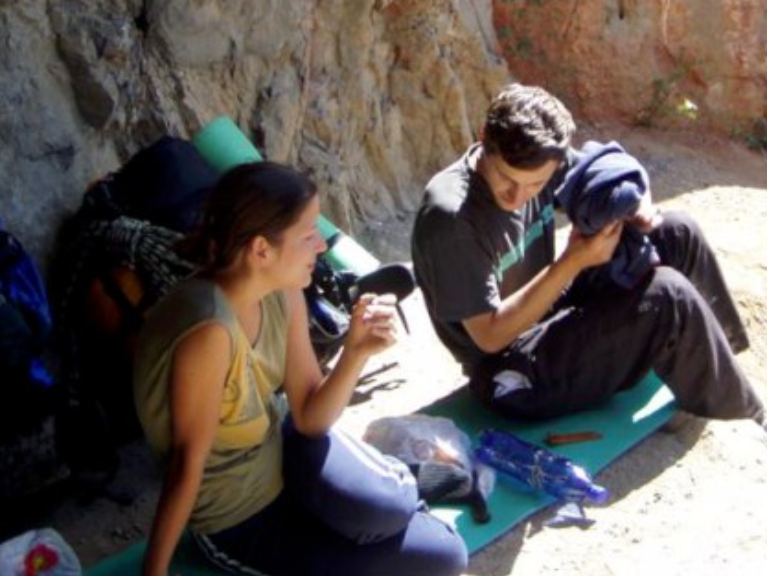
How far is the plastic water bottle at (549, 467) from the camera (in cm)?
330.9
